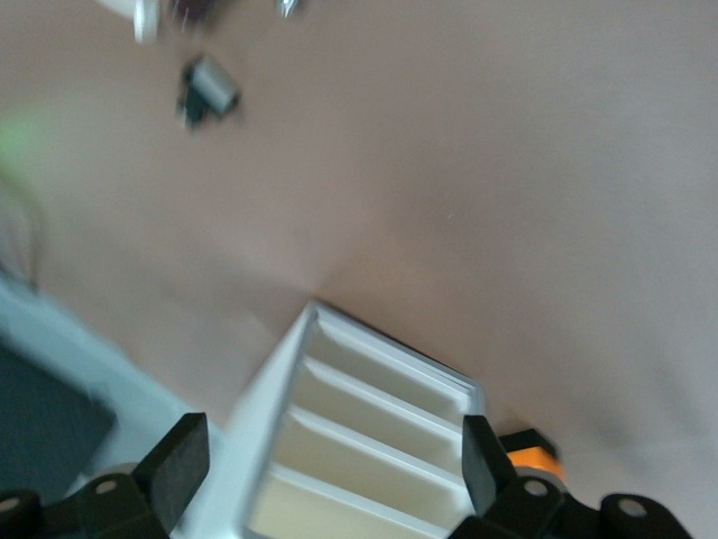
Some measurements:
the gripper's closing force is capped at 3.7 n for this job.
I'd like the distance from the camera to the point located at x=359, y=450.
51.0 cm
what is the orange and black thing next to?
it's right next to the black gripper finger on the right.
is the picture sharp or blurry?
it's pretty blurry, especially away from the gripper.
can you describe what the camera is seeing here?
a white rack-like object with several slats or shelves sits at the bottom middle, between two black gripper fingers. most of the rest is a plain beige-brown surface, with a small dark and silver object near the top left. there's also a pale blue area with a dark patch at the lower left and something orange and black at the lower right.
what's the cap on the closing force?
3.7 n
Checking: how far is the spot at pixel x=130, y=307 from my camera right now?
69.3 cm
